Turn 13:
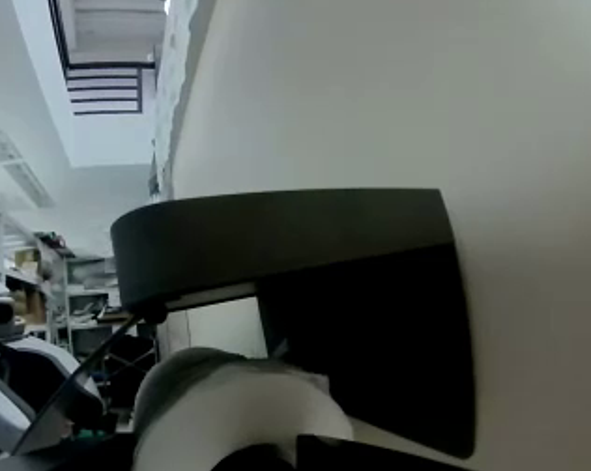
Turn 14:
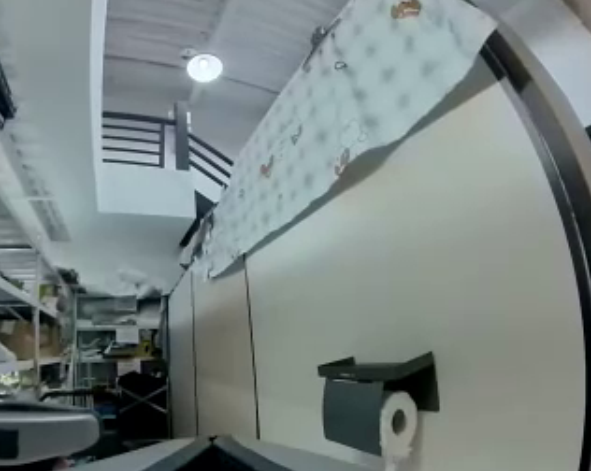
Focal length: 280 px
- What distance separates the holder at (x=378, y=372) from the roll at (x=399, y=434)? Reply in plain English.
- Taking depth into account, the holder at (x=378, y=372) and the roll at (x=399, y=434) are 0.11 m apart.
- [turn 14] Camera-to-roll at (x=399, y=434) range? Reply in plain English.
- The roll at (x=399, y=434) is at a depth of 0.37 m.
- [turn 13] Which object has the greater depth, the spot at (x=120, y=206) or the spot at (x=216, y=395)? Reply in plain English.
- Between the spot at (x=216, y=395) and the spot at (x=120, y=206), the one that lies farther from the camera is the spot at (x=120, y=206).
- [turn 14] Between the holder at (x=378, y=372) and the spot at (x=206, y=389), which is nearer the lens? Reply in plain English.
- Of the spot at (x=206, y=389) and the holder at (x=378, y=372), the shallower in depth is the holder at (x=378, y=372).
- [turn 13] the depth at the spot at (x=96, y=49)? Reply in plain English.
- From where the picture was taken, the spot at (x=96, y=49) is about 2.85 m away.
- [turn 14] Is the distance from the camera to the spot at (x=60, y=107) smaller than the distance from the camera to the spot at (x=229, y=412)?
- No.
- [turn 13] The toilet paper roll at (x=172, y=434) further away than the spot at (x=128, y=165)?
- No.
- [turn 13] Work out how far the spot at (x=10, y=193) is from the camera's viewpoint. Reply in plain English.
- The spot at (x=10, y=193) has a depth from the camera of 2.48 m.
